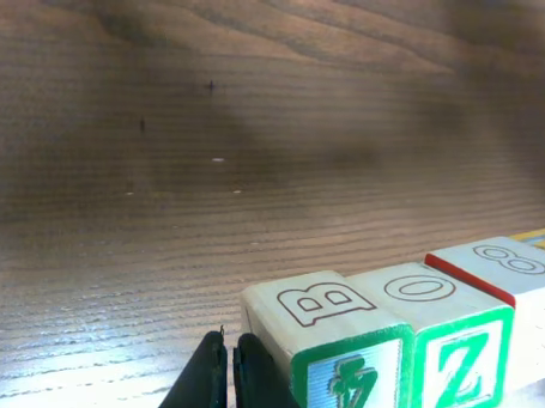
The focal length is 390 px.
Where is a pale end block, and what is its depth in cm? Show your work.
Position in the image: (338, 341)
Edges: (271, 352), (411, 349)
Span in the image = sqrt((411 - 271)**2 + (352 - 349)**2) = 140 px
True span ~ 3.0 cm
Depth = focal length * true span / span in the image = 390 * 3.0 / 140 = 8.4 cm
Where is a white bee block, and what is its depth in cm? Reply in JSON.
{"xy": [543, 282], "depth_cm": 9.5}
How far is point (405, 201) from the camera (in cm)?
22.5
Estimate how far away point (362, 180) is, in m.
0.215
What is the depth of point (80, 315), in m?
0.162
